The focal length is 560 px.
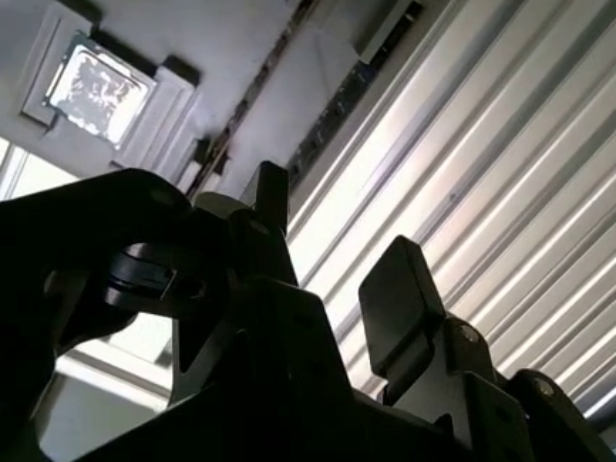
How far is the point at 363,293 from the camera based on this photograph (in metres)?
0.16

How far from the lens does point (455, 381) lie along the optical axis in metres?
0.10

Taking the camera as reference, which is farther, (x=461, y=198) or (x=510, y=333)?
(x=510, y=333)

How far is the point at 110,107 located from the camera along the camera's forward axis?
0.799 feet

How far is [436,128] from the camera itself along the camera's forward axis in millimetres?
272

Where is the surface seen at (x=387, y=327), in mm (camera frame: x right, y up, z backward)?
(19, -24, -136)

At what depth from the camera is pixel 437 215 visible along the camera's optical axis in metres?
0.29

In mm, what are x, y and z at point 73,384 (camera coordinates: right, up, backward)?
(-145, -95, -344)

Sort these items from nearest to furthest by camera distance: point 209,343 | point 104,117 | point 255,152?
point 209,343
point 104,117
point 255,152

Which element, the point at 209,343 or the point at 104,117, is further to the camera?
the point at 104,117

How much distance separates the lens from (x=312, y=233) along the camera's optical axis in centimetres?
29.9

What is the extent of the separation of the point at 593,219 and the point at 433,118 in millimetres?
108

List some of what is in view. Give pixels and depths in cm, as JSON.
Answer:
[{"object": "ram", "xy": [349, 97], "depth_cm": 24.2}]

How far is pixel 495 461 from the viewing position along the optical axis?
0.249ft

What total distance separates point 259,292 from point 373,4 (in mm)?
183

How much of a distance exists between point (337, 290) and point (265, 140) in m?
0.10

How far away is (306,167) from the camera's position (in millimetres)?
271

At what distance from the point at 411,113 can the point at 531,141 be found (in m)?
0.06
